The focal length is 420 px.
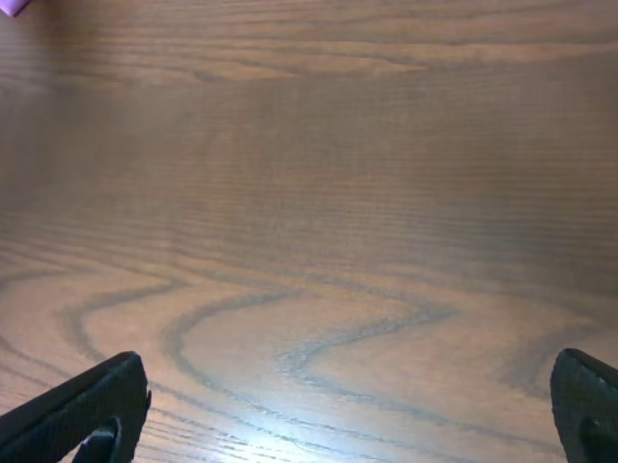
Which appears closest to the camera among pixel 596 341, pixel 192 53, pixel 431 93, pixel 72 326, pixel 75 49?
pixel 596 341

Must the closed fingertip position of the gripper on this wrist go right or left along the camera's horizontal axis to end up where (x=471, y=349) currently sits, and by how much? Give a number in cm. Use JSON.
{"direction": "right", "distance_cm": 8.9}

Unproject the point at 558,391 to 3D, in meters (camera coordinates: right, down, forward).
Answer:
(0.054, 0.035, 0.087)

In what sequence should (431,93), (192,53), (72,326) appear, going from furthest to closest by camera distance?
1. (192,53)
2. (72,326)
3. (431,93)

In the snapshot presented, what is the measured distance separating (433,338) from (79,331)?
271 mm

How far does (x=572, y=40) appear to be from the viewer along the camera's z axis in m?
0.276

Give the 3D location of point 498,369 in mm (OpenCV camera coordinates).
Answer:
(110, 80, 233)

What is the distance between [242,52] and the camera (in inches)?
14.72

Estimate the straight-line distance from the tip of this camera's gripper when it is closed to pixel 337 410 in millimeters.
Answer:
180

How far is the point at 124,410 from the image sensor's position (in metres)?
0.091

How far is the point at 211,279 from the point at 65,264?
0.469 ft

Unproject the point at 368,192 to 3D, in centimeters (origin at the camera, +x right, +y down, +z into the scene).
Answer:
(4.3, -2.8, 29.3)

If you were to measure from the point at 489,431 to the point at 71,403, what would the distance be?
222 millimetres

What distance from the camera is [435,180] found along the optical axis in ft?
0.917

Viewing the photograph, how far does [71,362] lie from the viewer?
0.334 m

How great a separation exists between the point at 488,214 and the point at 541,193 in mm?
35

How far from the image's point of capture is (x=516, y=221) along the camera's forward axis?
0.254 m

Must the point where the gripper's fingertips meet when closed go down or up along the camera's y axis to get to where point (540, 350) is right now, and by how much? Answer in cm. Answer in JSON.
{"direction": "down", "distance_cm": 3.4}

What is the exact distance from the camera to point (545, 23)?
0.941ft

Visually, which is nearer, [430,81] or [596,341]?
[596,341]

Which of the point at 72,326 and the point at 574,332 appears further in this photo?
the point at 72,326

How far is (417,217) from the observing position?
0.276 meters

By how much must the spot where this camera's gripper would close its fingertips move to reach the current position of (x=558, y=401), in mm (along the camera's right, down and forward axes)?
(47, 3, -8)

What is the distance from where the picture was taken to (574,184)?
248 mm

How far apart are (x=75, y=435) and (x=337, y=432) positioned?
20.4 centimetres

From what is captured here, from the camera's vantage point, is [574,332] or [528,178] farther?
[528,178]

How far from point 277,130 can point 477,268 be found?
0.185 m
